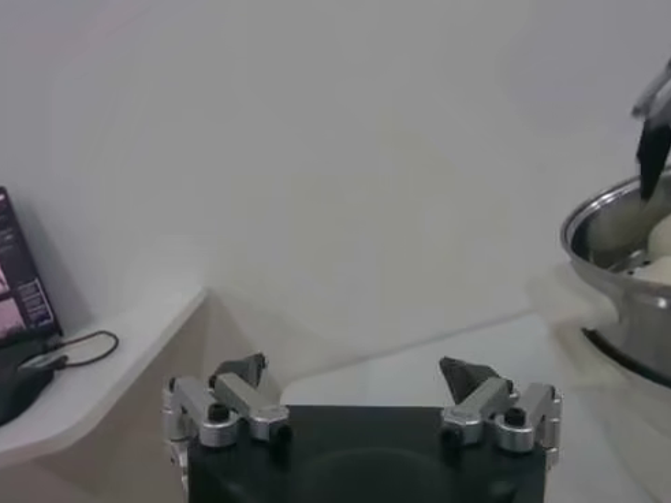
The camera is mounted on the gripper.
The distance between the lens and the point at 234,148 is 0.666 meters.
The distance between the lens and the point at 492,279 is 0.683 meters.
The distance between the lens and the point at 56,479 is 0.874 meters.
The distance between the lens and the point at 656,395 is 0.296 meters.
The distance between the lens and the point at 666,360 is 0.278 meters.
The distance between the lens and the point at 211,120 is 0.658 meters.
